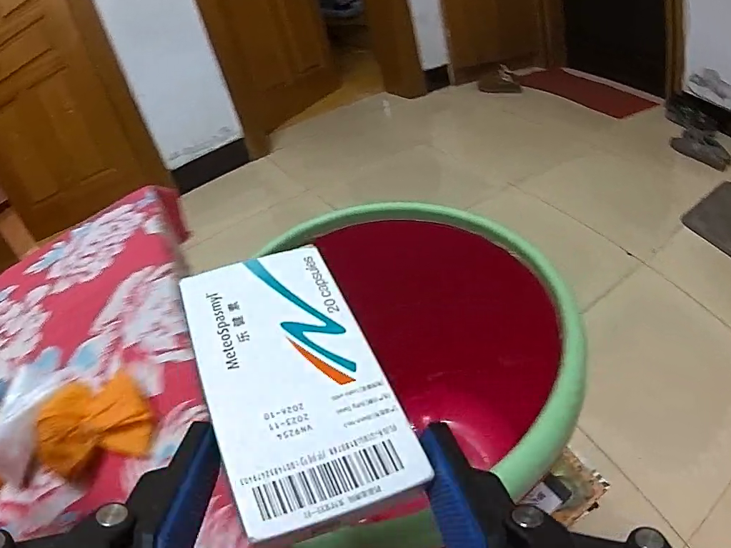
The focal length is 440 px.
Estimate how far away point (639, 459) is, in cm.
58.4
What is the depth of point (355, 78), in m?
2.45
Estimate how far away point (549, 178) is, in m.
1.22
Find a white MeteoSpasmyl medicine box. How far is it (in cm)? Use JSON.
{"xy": [317, 441], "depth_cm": 10.6}
